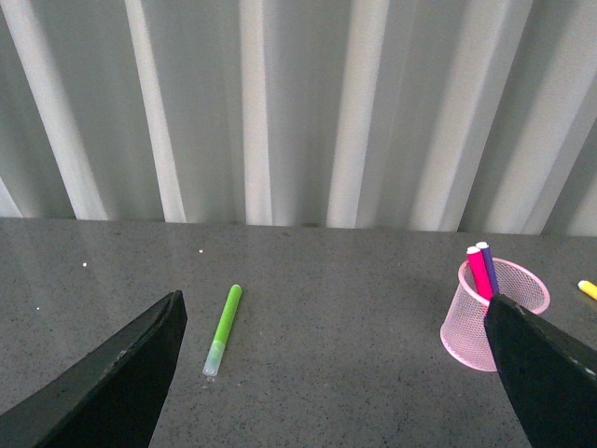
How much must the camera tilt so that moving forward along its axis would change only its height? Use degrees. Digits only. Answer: 59
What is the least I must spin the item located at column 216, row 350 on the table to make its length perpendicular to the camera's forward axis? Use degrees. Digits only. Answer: 84
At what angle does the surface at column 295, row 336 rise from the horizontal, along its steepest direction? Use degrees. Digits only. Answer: 0
